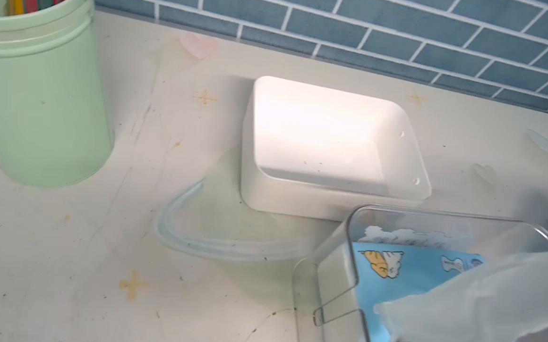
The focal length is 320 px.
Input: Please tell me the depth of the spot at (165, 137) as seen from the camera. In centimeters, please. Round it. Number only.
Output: 34
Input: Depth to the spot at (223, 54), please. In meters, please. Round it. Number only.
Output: 0.44
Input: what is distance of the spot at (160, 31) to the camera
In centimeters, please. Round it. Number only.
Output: 43
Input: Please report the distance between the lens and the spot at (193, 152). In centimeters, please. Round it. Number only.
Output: 34
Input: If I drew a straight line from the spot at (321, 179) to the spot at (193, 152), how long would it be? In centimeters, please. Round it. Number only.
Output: 15
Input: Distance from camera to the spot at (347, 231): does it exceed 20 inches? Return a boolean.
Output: False
